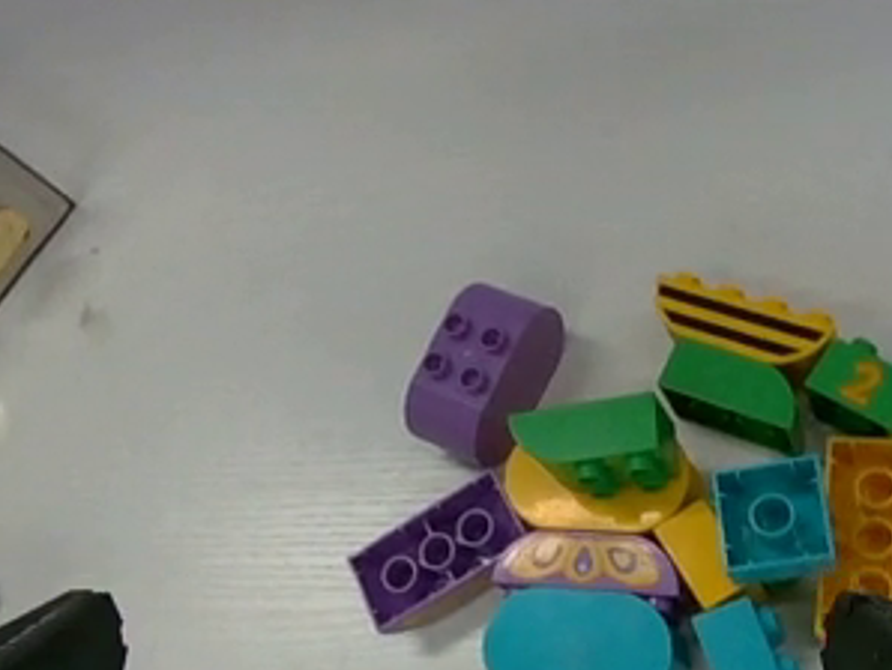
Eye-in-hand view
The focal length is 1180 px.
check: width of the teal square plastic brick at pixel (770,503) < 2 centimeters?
No
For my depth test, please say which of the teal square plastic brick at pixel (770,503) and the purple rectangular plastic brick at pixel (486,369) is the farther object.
purple rectangular plastic brick
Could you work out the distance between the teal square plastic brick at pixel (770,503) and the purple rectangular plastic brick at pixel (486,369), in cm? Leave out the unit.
11.3
